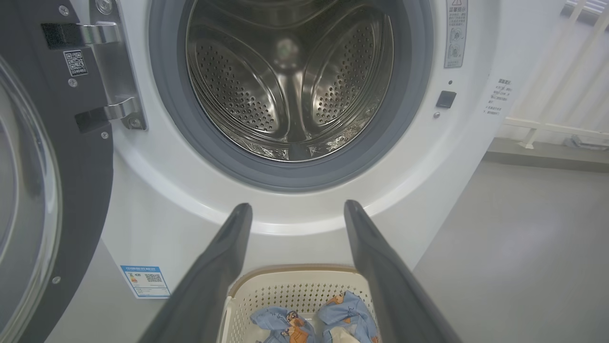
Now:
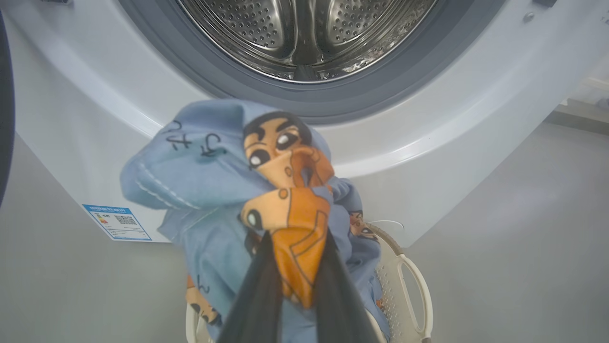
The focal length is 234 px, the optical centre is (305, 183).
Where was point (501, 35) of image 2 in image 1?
[422, 127]
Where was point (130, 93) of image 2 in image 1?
[176, 180]
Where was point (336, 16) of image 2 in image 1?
[318, 106]
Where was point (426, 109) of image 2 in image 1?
[384, 176]
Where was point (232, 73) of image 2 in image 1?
[247, 162]
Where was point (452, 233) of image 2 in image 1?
[440, 274]
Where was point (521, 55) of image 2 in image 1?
[439, 137]
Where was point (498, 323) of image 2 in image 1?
out of view
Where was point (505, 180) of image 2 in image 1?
[483, 222]
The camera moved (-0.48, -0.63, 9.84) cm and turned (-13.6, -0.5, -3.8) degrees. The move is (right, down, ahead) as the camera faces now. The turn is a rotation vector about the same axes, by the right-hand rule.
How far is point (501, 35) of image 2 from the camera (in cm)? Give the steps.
Same point in image 1: (422, 127)
Lens distortion: too large to triangulate
Estimated depth ≈ 20.9 cm
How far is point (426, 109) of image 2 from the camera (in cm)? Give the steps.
Same point in image 1: (384, 176)
Lens distortion: small
Corrected for the turn = (384, 176) rotated by (13.6, 0.5, 3.8) degrees = (391, 124)
Disparity in x = 391 − 426 = -35 px
Pixels from centre = 391 − 305 = 86 px
Depth = (focal length × move right − pixels from centre × move ahead) ÷ disparity = (234 × (-0.48) − 86 × 9.84) ÷ (-35) = (-112.32 − 846.24) ÷ (-35) = -958.56 ÷ (-35) = 27.4 cm
